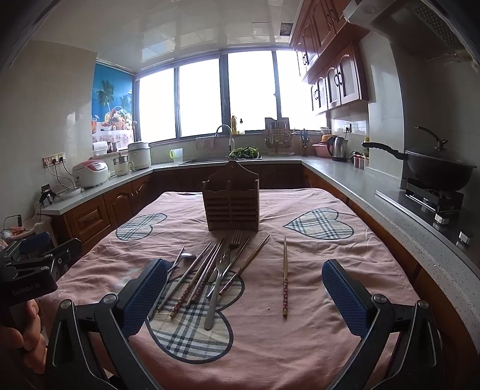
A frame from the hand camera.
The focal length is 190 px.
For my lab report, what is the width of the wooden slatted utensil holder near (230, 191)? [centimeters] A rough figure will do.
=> 15 cm
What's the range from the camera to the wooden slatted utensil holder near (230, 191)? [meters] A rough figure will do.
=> 0.47 m
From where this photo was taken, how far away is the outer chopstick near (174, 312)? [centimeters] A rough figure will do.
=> 24 cm
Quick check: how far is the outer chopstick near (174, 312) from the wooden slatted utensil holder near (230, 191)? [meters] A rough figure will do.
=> 0.31 m
